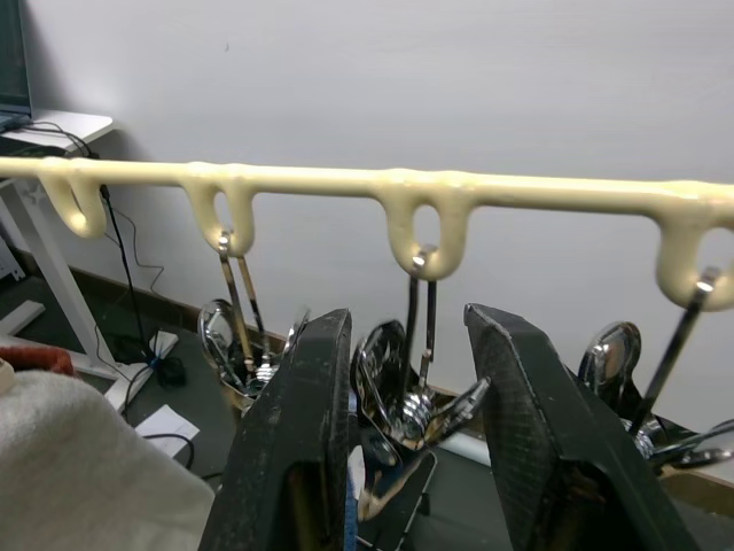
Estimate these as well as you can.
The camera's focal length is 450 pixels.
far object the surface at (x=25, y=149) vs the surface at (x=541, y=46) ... The surface at (x=25, y=149)
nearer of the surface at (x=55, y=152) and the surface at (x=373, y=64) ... The surface at (x=373, y=64)
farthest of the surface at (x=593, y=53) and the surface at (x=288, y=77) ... The surface at (x=288, y=77)
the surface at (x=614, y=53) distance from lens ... 562 millimetres
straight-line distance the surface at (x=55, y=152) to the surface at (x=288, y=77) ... 443 millimetres
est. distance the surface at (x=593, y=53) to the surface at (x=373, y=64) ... 302 millimetres
